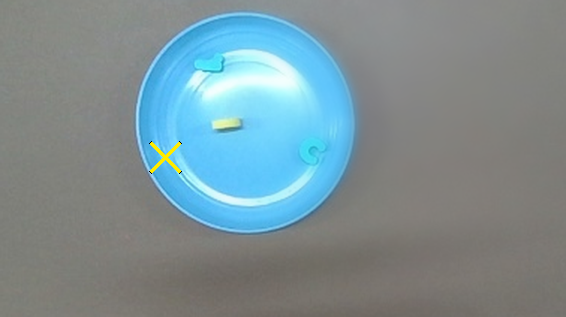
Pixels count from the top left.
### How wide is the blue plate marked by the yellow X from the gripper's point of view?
197 mm

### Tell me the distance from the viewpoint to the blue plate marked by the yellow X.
535 mm

